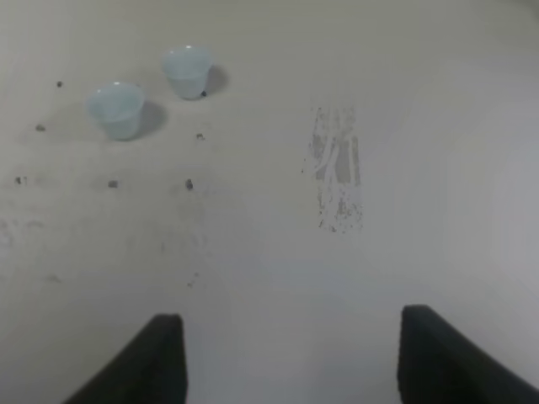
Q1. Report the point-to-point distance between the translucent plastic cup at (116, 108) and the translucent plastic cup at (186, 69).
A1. 87 mm.

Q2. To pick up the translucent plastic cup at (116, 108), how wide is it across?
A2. 50 mm.

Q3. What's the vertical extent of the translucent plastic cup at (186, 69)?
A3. 42 mm.

